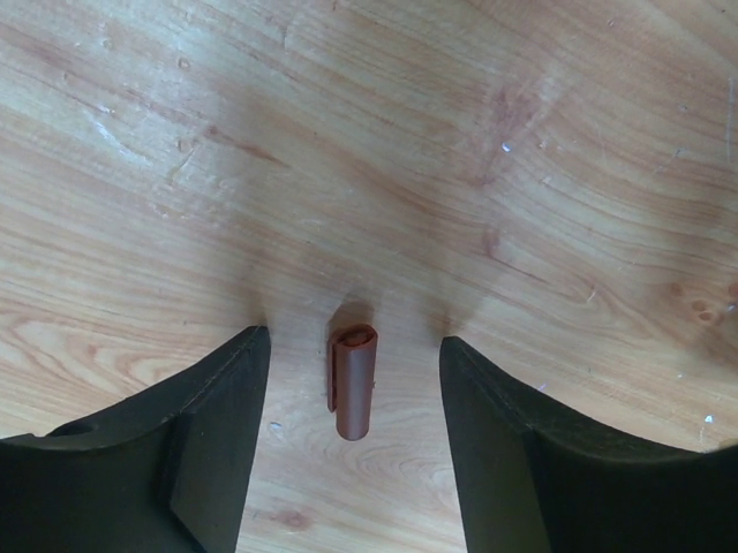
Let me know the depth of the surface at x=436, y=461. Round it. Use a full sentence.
The surface at x=436, y=461 lies at roughly 19 cm from the camera.

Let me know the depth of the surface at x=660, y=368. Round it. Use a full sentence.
The surface at x=660, y=368 lies at roughly 17 cm from the camera.

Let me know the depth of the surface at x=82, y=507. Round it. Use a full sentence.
The surface at x=82, y=507 lies at roughly 5 cm from the camera.

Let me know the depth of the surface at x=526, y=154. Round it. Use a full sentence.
The surface at x=526, y=154 lies at roughly 12 cm from the camera.

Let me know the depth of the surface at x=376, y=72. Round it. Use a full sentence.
The surface at x=376, y=72 lies at roughly 11 cm from the camera.

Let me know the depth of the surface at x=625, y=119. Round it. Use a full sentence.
The surface at x=625, y=119 lies at roughly 12 cm from the camera.

